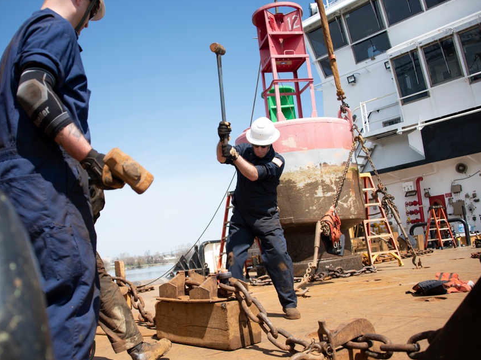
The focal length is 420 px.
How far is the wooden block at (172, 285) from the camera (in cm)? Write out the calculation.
Edges: (177, 273), (177, 298)
Physical size ≈ 19.5 cm
Size in pixels = 298 - 273 = 25 px
Distance from the camera = focal length * physical size / size in pixels = 420 * 19.5 / 25 = 327.6 cm
